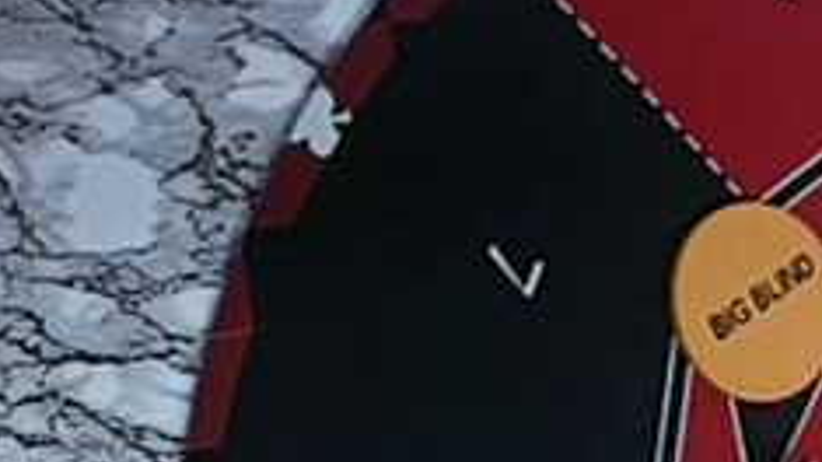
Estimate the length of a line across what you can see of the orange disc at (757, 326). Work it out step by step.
True span: about 4.8 cm
Opposite edges: (757, 204), (757, 400)
Span in the image = 400 - 204 = 196 px
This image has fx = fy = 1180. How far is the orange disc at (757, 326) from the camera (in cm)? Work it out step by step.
Distance from the camera = focal length * true span / span in the image = 1180 * 4.8 / 196 = 28.9 cm
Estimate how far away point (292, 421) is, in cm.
23.7
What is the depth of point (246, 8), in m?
0.26
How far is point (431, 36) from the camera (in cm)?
26.9
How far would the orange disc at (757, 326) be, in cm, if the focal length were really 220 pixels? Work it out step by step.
Distance from the camera = focal length * true span / span in the image = 220 * 4.8 / 196 = 5.4 cm
